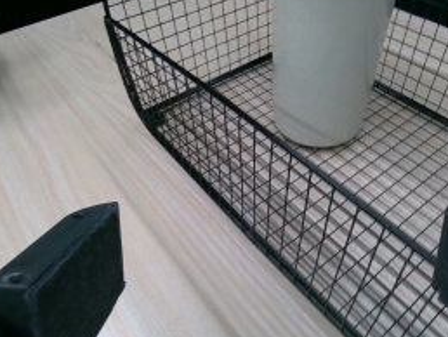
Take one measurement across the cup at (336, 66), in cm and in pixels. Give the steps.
Actual span ~ 7.3 cm
Opposite edges: (273, 66), (377, 66)
Apparent span = 377 - 273 = 104 px
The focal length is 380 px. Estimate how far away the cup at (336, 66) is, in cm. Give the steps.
Distance = focal length * actual span / apparent span = 380 * 7.3 / 104 = 26.7 cm
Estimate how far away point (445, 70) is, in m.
0.386
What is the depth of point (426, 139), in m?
0.319
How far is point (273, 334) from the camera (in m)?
0.222
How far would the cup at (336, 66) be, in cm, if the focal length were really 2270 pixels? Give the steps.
Distance = focal length * actual span / apparent span = 2270 * 7.3 / 104 = 159.3 cm
